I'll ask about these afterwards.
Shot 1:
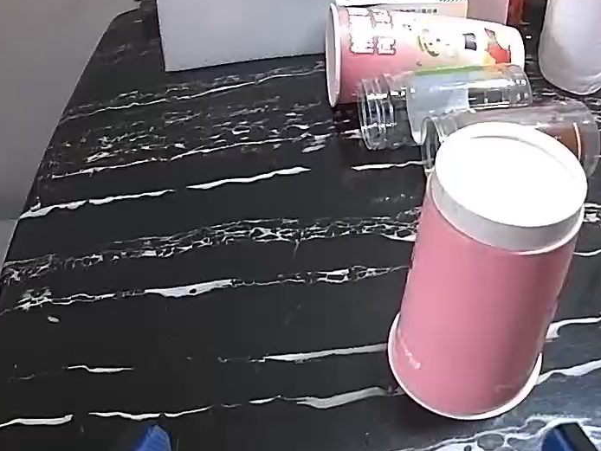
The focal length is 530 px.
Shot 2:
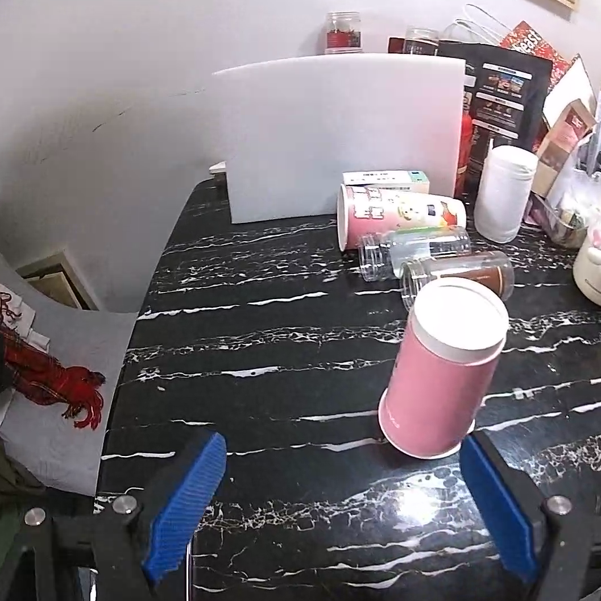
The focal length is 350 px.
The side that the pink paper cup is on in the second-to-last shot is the right.
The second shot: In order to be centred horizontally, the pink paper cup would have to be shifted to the left.
